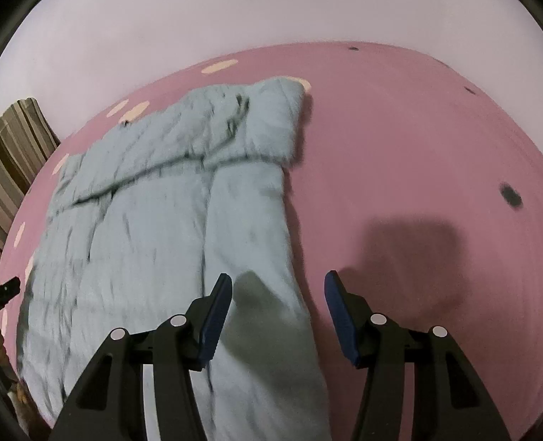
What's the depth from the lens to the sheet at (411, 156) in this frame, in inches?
Roughly 7 inches.

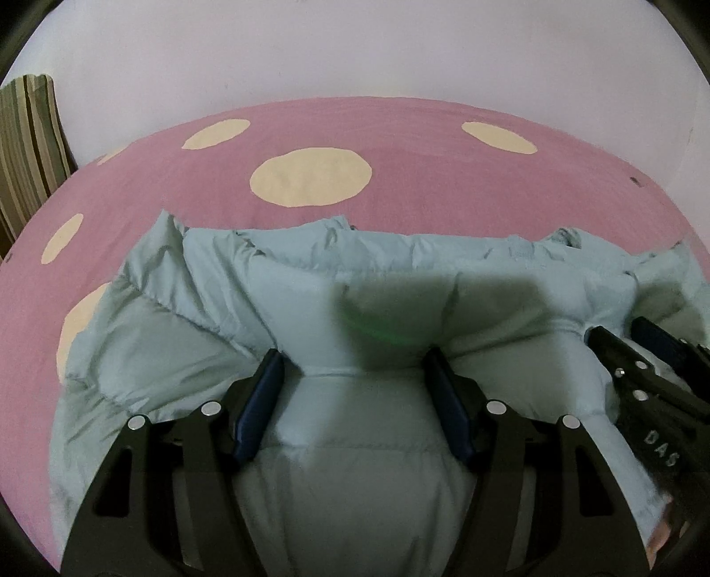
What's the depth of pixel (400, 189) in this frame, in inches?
Roughly 8 inches.

